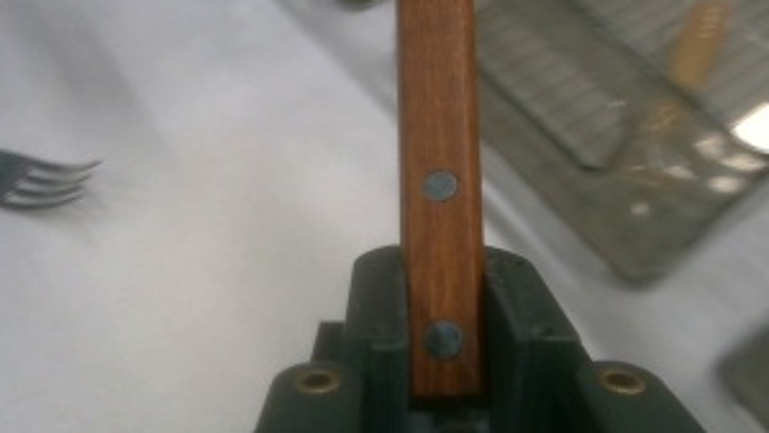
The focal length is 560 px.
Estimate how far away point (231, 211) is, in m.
0.207
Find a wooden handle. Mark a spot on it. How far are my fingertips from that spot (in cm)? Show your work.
Where the fingertips would meet: pixel (432, 286), depth ≈ 11.2 cm
Wooden handle: pixel (437, 49), depth ≈ 9.6 cm
Ahead = object depth − fingertip depth = 9.6 − 11.2 = -1.6 cm
Right of the fingertips ≈ 0.0 cm
Down from the fingertips ≈ -4.2 cm
Distance = √(ahead² + right² + down²) = √((-1.6)² + 0.0² + (-4.2)²) = 4.5 cm
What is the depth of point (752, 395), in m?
0.173
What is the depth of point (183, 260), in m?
0.196
